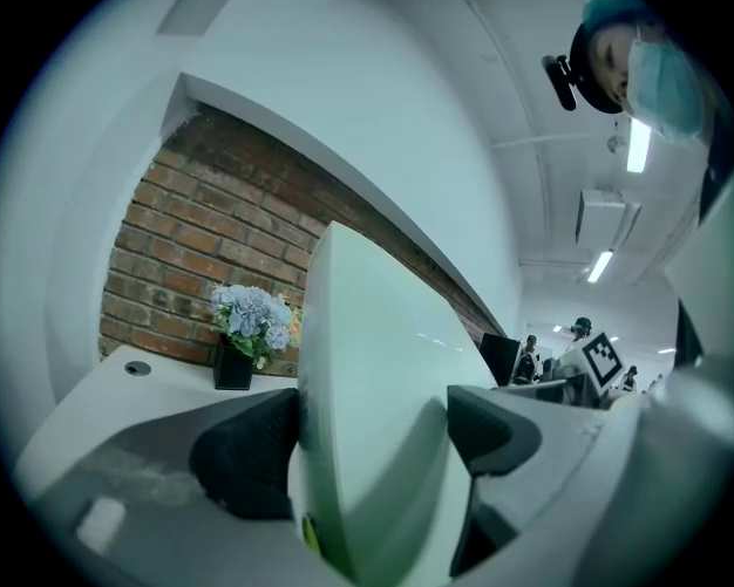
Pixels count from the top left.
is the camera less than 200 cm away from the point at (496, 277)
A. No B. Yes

B

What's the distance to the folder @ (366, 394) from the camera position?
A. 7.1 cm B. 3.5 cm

A

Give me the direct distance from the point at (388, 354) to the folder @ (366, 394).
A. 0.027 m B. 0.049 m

A

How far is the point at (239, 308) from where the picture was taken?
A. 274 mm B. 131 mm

A

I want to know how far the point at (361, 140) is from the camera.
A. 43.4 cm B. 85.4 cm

A

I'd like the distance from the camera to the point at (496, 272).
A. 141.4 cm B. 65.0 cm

A

